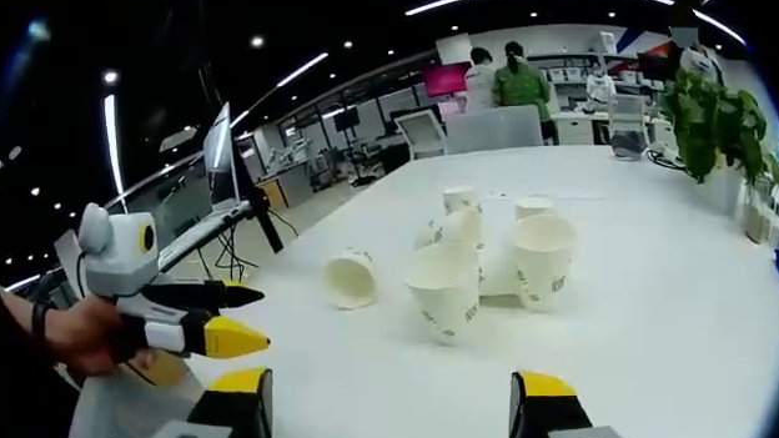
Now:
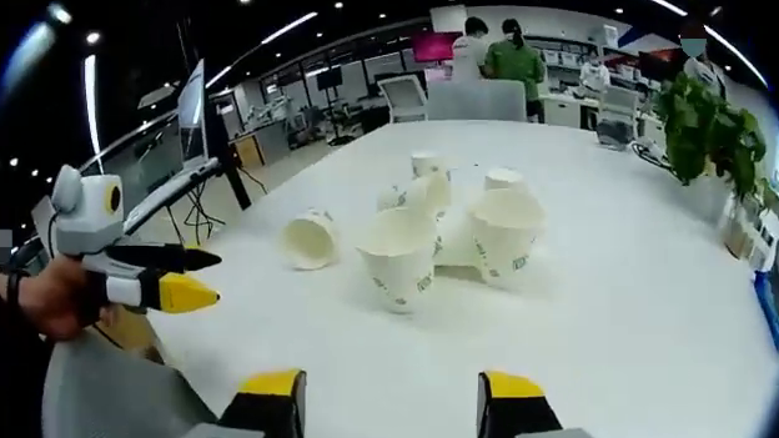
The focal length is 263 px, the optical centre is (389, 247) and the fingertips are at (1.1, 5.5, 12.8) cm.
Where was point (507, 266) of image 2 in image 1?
[547, 289]
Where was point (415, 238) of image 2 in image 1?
[459, 271]
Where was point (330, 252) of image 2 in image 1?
[372, 290]
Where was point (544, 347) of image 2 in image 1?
[588, 362]
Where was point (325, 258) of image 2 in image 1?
[367, 297]
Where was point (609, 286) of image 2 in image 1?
[643, 295]
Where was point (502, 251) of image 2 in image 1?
[541, 275]
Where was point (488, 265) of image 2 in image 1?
[529, 290]
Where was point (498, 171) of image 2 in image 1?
[528, 199]
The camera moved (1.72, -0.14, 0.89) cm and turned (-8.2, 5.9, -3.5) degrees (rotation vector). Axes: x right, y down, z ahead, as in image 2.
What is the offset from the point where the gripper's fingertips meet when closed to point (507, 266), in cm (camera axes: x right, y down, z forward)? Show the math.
Same point in image 1: (547, 289)
Lens distortion: too large to triangulate
Depth ≈ 23.5 cm
Right of the camera ≈ 11.3 cm
Down from the camera ≈ 1.8 cm
Offset = (right, down, depth) - fingertips = (11.3, 1.8, 23.5) - (1.1, 5.5, 12.8) = (10.2, -3.7, 10.7) cm
Is that point where the fingertips would close? no
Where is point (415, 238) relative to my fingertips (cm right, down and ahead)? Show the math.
Same point in image 1: (459, 271)
Lens distortion: too large to triangulate
Depth ≈ 23.9 cm
Right of the camera = (x - centre x) × depth / focal length = (415 - 389) × 23.9 / 263 = 2.4 cm
Down from the camera = (y - centre y) × depth / focal length = (238 - 247) × 23.9 / 263 = -0.8 cm
Offset = (right, down, depth) - fingertips = (2.4, -0.8, 23.9) - (1.1, 5.5, 12.8) = (1.3, -6.3, 11.1) cm
Is that point where the fingertips would close? no
